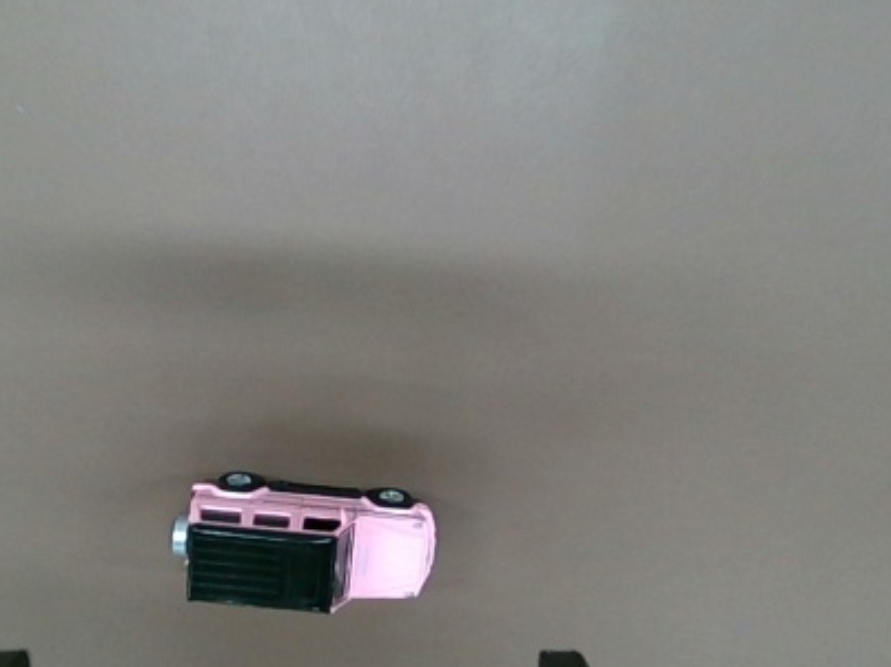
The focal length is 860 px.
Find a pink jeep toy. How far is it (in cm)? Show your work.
Pixel: (298, 546)
Opposite edges: (296, 609), (309, 485)
Apparent span = √((309 - 296)² + (609 - 485)²) = 125 px
Real span ≈ 6.3 cm
Depth = focal length × real span / apparent span = 860 × 6.3 / 125 = 43.3 cm
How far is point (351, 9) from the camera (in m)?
0.398
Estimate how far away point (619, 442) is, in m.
0.451
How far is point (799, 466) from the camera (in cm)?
45.3
